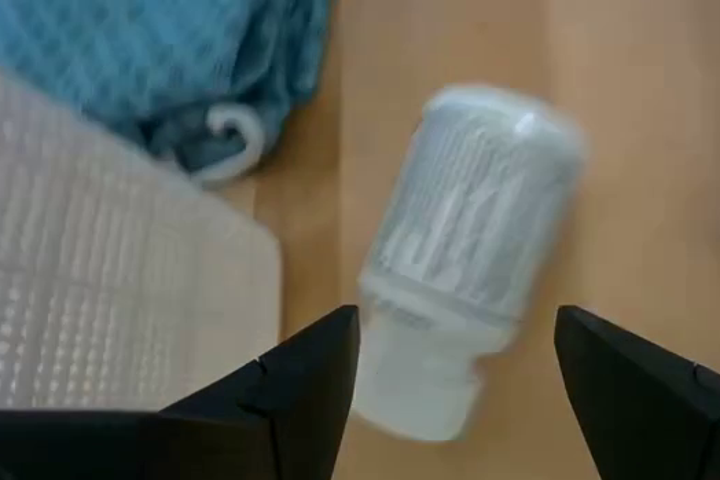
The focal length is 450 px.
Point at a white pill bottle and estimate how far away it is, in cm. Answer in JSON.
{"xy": [462, 248], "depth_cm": 11.5}
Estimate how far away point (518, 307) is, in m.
0.12
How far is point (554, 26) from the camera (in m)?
0.17
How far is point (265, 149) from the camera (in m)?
0.20
